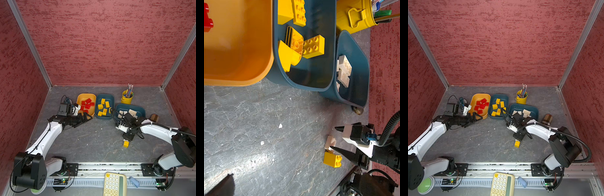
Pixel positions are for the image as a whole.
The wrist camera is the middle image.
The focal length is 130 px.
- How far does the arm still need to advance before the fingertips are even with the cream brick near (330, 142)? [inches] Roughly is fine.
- 9 in
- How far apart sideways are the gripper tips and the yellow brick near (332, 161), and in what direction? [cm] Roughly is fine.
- 10 cm to the right
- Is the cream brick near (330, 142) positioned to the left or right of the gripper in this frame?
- right
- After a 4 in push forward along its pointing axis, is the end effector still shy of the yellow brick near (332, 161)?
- yes
